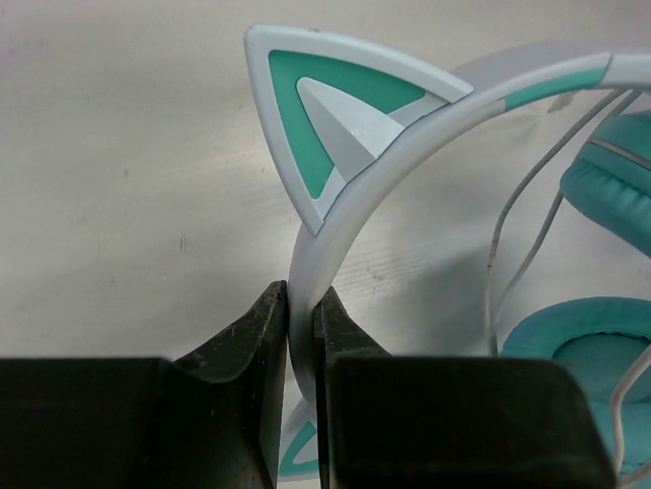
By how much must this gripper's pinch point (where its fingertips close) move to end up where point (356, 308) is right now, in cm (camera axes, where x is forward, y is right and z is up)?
(8.7, 2.8, -1.9)

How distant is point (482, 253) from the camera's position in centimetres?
25.3

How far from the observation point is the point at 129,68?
0.642ft

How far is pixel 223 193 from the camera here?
0.696 ft

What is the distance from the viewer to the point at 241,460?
68mm

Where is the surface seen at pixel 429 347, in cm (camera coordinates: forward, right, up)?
(25.1, 7.0, -6.2)

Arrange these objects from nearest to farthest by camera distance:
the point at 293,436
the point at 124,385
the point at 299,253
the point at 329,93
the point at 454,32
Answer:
1. the point at 124,385
2. the point at 329,93
3. the point at 299,253
4. the point at 293,436
5. the point at 454,32

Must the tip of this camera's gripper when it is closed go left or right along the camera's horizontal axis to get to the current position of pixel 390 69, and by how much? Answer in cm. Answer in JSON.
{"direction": "right", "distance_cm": 2.2}

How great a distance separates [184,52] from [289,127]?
137mm

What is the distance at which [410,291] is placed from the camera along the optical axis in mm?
244

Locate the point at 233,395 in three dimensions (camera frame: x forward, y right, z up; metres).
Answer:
(0.057, -0.012, -0.021)

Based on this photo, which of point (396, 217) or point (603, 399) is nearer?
point (603, 399)

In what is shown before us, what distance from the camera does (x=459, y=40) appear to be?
235 millimetres

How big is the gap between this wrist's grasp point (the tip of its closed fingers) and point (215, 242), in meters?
0.08

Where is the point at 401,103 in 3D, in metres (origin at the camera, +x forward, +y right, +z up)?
(0.097, 0.020, 0.035)

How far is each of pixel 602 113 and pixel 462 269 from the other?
14.3cm

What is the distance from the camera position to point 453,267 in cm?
24.9

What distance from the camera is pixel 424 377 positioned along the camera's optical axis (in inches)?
1.30

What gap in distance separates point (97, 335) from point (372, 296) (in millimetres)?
151

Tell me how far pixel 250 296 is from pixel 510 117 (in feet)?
0.64

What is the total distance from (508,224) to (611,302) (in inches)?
3.53

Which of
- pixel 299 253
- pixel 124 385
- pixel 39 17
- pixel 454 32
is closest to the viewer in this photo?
pixel 124 385

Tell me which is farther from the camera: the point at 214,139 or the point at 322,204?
the point at 214,139

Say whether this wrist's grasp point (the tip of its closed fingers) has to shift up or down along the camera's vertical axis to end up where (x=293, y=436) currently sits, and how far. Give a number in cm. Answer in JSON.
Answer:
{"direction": "down", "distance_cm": 5.9}

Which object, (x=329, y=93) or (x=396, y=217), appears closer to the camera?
(x=329, y=93)

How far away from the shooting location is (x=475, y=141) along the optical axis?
9.61 inches

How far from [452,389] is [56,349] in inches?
8.84
